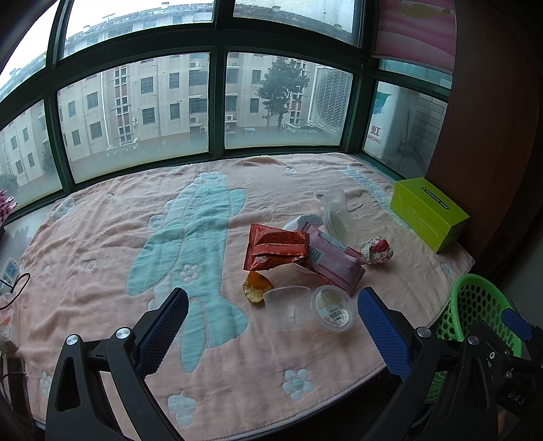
Would moving the packet near (272, 247) a bit to the left, as the camera sees it, bring it sideways closer to the snack wrapper near (376, 250)?
Answer: no
Turn this picture through a full turn: is the lime-green box near (438, 221) then on the left or right of it?
Answer: right
Suppose someone at the camera is told the snack wrapper near (376, 250) is rightward of the packet near (272, 247). Were they told the truth?
Answer: yes
Would a small pan to the right move the lime-green box near (438, 221) closer to the edge of the picture?
Answer: no
